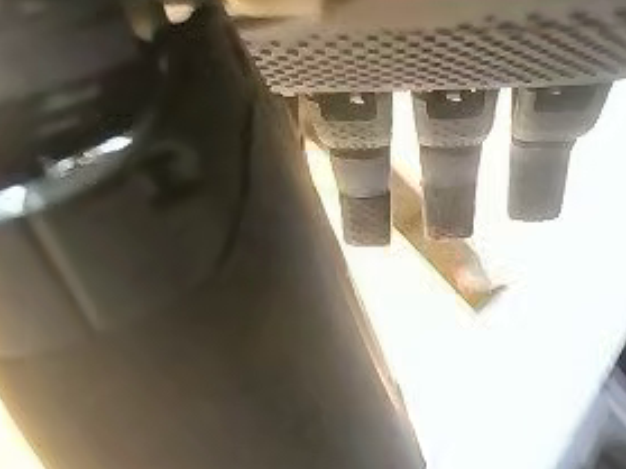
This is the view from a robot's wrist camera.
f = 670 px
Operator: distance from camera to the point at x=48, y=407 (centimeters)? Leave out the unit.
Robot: 6.2
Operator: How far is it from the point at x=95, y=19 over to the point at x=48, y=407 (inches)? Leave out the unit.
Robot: 1.3
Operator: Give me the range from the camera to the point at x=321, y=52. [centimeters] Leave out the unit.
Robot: 8.0
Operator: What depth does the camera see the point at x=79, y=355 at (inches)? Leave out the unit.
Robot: 2.3
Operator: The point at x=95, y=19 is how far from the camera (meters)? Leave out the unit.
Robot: 0.057
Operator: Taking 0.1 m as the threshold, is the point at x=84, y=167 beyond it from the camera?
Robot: No.
